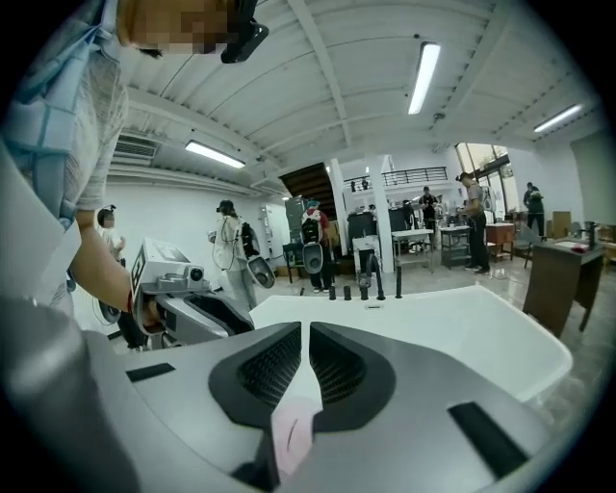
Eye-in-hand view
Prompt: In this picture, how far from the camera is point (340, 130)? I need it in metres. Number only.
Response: 2.22

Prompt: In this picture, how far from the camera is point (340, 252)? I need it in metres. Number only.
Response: 3.41

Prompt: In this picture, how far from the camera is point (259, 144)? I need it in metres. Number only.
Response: 2.34

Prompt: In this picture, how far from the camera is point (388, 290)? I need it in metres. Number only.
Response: 2.00

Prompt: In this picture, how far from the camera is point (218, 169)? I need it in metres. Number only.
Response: 2.76

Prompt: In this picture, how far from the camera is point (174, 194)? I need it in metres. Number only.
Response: 2.24

